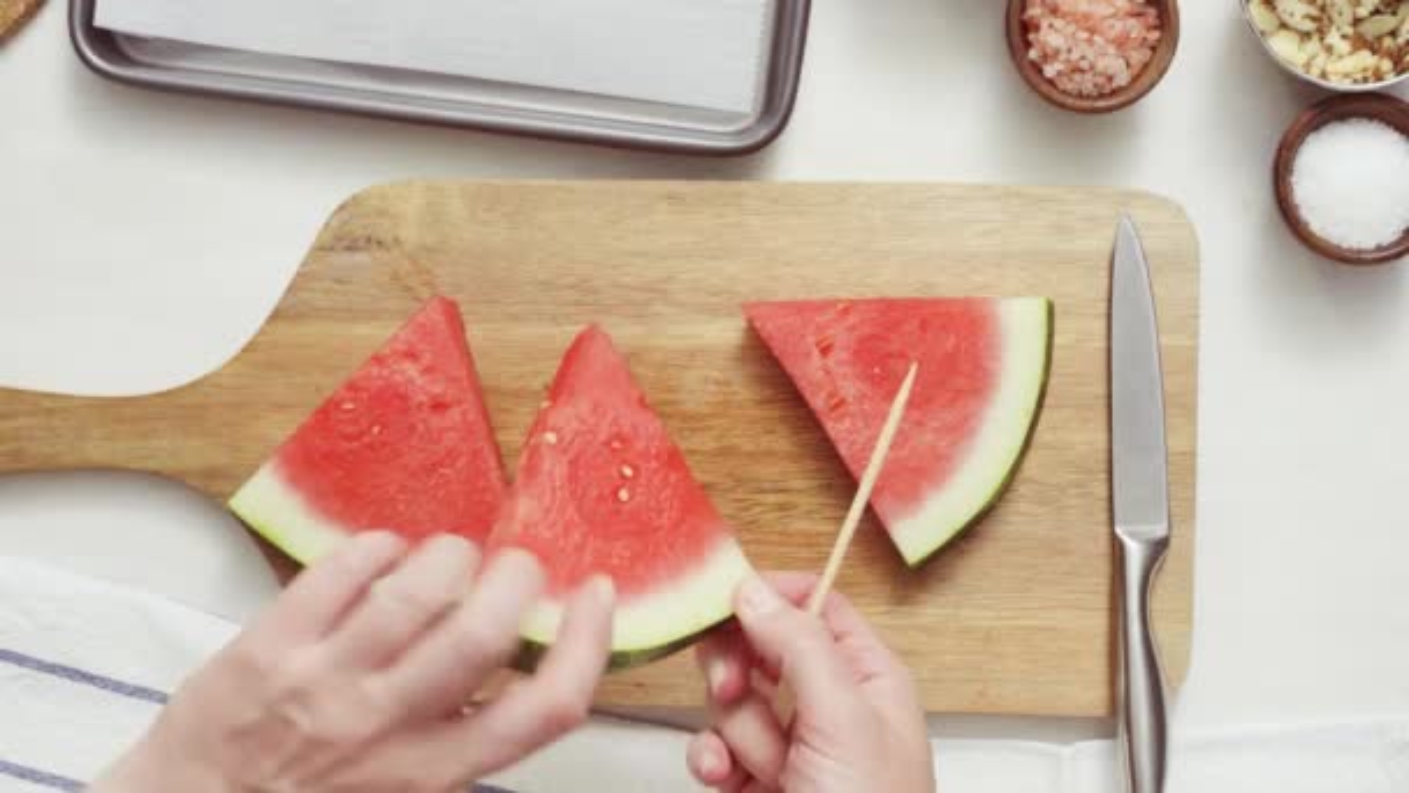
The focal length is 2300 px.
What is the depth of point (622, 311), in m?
0.875
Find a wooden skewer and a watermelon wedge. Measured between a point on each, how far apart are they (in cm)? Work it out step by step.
Wooden skewer: pixel (849, 525), depth ≈ 80.2 cm
Watermelon wedge: pixel (617, 513), depth ≈ 82.6 cm
Difference in the image plane ≈ 8.2 cm
Depth difference = 82.6 - 80.2 = 2.4 cm
Distance = √(difference in the image plane² + depth difference²) = √(8.2² + 2.4²) = 8.5 cm
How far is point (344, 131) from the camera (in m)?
0.906
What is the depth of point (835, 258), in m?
0.872
